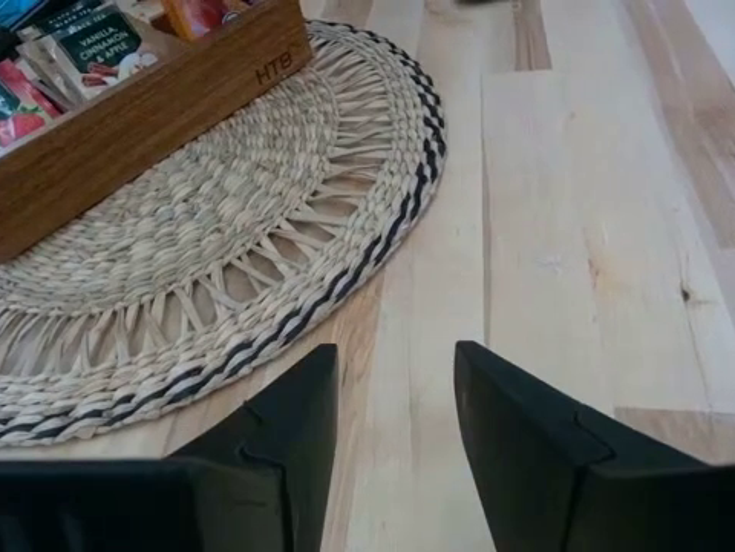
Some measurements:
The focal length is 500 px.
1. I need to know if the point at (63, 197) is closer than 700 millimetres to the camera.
Yes
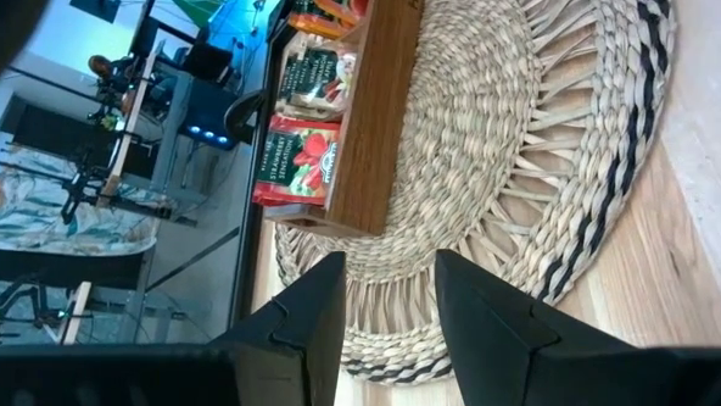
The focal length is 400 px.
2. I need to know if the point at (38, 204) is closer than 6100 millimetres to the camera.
Yes
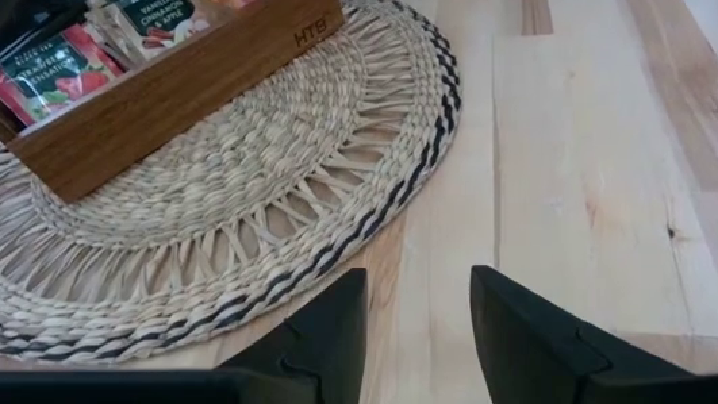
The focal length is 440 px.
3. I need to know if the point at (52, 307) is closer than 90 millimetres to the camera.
No
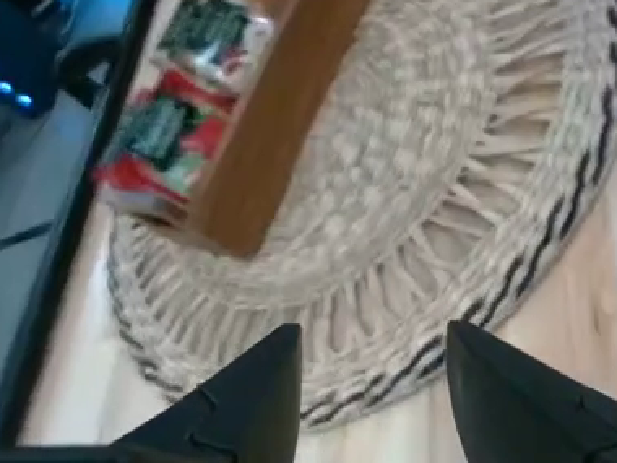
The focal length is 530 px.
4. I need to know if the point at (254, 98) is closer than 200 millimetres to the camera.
No
